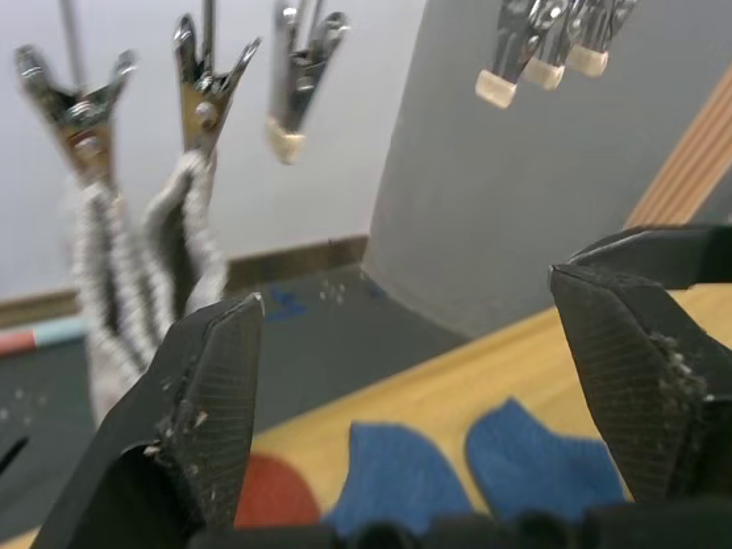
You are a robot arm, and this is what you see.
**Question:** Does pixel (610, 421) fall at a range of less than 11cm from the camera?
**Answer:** yes

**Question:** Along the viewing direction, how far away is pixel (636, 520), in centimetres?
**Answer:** Depth: 5.1cm.

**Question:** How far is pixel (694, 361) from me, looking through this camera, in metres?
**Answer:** The camera is 0.065m from pixel (694, 361).

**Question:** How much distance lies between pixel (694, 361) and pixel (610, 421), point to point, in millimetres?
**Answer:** About 22mm apart.

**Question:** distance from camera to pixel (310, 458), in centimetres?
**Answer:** 30.4cm from the camera.

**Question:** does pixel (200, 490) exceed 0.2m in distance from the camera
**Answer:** no

